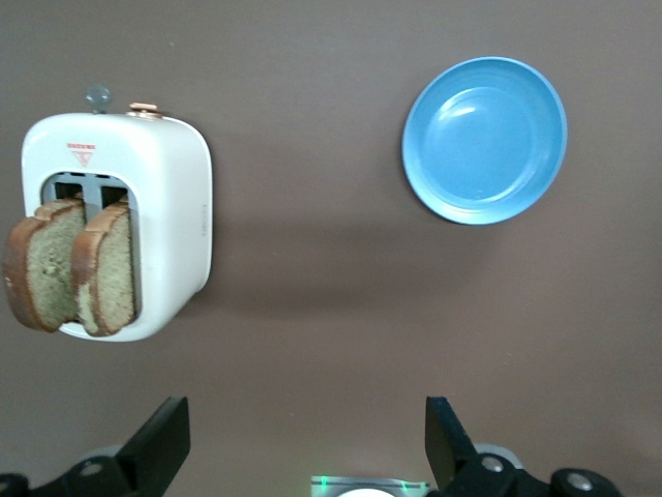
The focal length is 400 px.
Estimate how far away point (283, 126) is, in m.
0.505
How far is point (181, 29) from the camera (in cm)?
47.3
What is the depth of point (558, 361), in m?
0.601
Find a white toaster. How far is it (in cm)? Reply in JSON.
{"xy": [146, 155], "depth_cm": 36.1}
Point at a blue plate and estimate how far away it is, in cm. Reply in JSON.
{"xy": [486, 137], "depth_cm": 50.4}
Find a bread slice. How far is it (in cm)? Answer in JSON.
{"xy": [37, 254], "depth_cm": 32.4}
